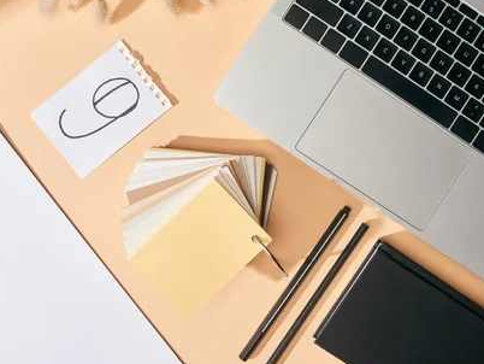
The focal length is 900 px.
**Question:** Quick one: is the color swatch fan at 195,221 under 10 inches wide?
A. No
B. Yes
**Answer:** B

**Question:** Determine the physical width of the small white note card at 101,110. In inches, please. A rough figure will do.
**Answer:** 3 inches

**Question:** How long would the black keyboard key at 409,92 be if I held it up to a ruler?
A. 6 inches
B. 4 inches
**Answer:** B

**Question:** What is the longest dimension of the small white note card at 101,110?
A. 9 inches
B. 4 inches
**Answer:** B

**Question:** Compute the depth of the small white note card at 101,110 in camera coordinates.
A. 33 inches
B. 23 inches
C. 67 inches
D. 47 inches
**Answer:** A

